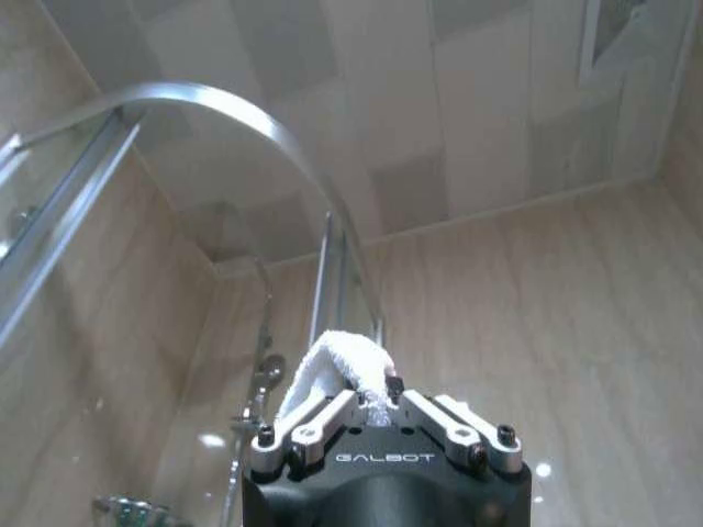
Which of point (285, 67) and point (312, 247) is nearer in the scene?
point (285, 67)

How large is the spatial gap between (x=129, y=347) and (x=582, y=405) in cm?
152.3

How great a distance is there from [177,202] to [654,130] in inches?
74.40

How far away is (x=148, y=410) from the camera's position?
1.34m

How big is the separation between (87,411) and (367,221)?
1.13 meters

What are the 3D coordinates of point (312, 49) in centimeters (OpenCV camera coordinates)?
(-14.4, -55.9, 121.9)

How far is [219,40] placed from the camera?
122.5 cm

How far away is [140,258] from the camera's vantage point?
139.7 cm

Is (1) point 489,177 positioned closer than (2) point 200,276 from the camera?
Yes

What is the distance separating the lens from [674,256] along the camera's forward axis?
1188 mm

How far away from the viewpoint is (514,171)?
1412 millimetres

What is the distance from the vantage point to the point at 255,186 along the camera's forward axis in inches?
58.61

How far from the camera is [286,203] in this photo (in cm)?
153.0

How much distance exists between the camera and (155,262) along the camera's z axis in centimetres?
146.2

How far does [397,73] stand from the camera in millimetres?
1239

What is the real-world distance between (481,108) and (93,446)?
61.53 inches

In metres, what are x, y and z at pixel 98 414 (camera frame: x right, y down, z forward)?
(-0.841, 0.361, 1.163)

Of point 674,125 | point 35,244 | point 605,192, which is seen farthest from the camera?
point 605,192

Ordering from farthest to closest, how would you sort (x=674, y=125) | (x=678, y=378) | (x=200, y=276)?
(x=200, y=276) > (x=674, y=125) > (x=678, y=378)

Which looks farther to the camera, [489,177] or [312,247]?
[312,247]

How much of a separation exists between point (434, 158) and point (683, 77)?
0.82 metres

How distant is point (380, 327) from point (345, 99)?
0.65 meters

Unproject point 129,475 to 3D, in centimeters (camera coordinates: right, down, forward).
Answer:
(-78.7, 54.5, 123.6)
